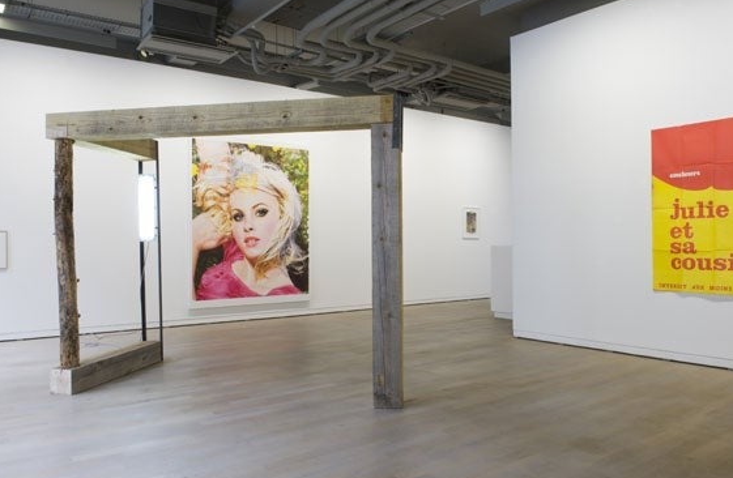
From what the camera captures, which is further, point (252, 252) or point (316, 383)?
point (252, 252)

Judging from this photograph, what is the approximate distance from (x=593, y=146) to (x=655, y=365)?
268 cm

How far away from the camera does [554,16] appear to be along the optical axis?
809 centimetres

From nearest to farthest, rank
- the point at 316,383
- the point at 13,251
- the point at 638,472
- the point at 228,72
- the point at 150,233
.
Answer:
the point at 638,472 → the point at 316,383 → the point at 150,233 → the point at 13,251 → the point at 228,72

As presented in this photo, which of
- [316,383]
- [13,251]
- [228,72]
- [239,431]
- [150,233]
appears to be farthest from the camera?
[228,72]

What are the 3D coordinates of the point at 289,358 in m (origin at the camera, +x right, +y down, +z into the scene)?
(-0.88, 1.36, 6.74)

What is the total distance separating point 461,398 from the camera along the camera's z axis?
4.89 metres

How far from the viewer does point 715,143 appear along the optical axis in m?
6.09

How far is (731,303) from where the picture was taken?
591 cm

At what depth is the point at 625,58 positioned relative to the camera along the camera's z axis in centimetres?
689

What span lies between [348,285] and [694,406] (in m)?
7.42

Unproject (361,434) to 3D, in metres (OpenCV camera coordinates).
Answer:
(-0.04, 1.33, 4.02)

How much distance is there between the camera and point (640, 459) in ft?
11.4

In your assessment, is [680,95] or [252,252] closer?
[680,95]

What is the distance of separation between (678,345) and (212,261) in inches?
271

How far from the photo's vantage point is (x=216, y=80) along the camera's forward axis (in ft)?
32.2

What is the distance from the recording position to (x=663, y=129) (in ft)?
21.4

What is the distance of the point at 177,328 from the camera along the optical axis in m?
9.25

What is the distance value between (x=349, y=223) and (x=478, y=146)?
13.0 ft

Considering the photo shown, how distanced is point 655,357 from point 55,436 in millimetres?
5849

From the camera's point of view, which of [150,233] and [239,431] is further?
[150,233]

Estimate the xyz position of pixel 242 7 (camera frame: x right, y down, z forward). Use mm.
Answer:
(-1608, -3007, 7702)

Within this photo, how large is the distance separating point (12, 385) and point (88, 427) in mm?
1832
